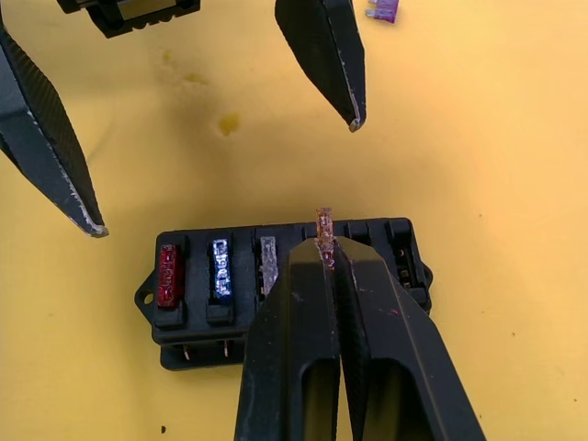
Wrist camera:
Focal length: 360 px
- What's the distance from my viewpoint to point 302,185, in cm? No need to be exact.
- Roughly 16 centimeters.
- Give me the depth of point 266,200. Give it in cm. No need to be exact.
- That's 16 centimeters.
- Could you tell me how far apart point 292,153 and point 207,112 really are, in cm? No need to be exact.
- Around 5 centimeters, point to point.
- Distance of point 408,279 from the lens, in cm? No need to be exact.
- Maybe 13 centimeters.
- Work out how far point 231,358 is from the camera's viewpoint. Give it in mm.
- Close to 121 millimeters.
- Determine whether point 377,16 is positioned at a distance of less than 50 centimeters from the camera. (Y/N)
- Y
